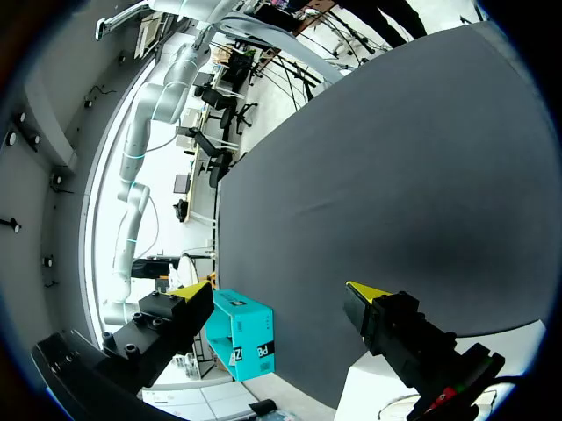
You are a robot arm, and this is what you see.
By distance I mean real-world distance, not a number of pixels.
The Euclidean distance from the spot at <234, 59> to the spot at <248, 72> measures one hundred four centimetres.
The Euclidean distance from the spot at <210, 351> to the spot at <269, 234> measures three hundred sixty-nine centimetres.
The Euclidean distance from the spot at <301, 81> to the spot at <141, 168> measures two hundred ninety-eight centimetres.
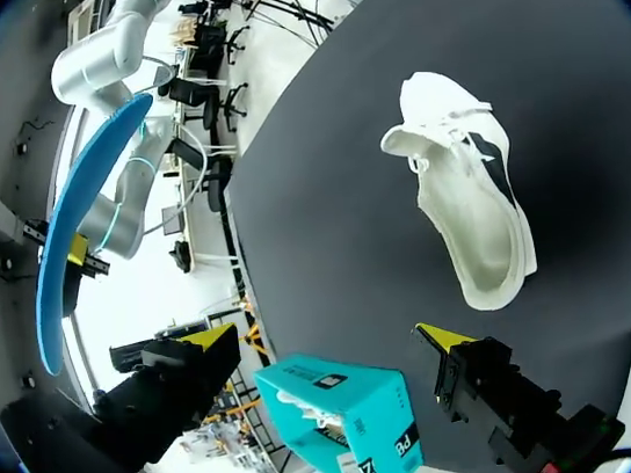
The Euclidean distance from the spot at <272, 198> to the spot at <321, 167> measures twenty-three centimetres.
The Euclidean distance from the spot at <320, 321> to the spot at <503, 291> measures forty-five centimetres.
The Euclidean distance from the spot at <215, 209> to the spot at <142, 312> measures one hundred fifty-eight centimetres.
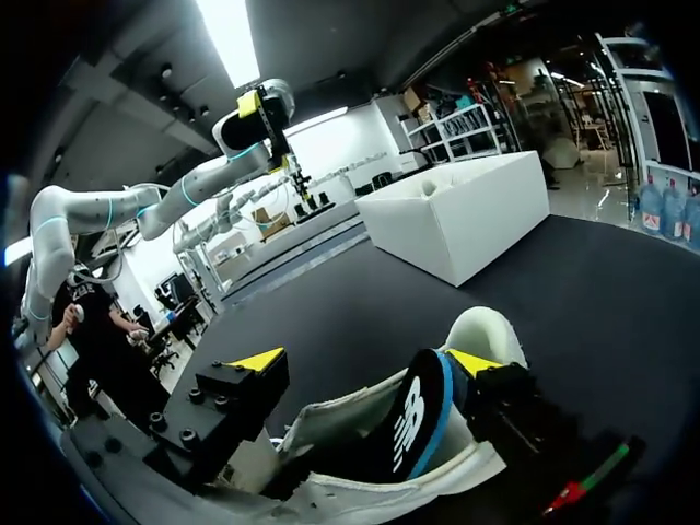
The Euclidean distance from the spot at <364, 233> to the spot at <228, 373> measures eighty centimetres.
The Euclidean distance from the spot at <423, 299> to the spot at <385, 73> measures five hundred fifteen centimetres.
The Euclidean distance from the spot at <176, 280> to the spot at <358, 381> measures two hundred sixty-two centimetres.
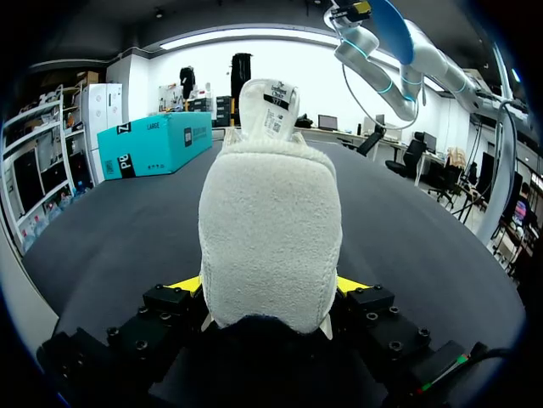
The Euclidean distance from the spot at <327, 84> to the spot at <383, 260> measures three hundred forty centimetres.
The Euclidean distance from the spot at <215, 121> to the spot at <126, 265> measures two hundred eighty-seven centimetres.
The Euclidean distance from the spot at <217, 121> to the spot at <212, 82> measures ninety-two centimetres.
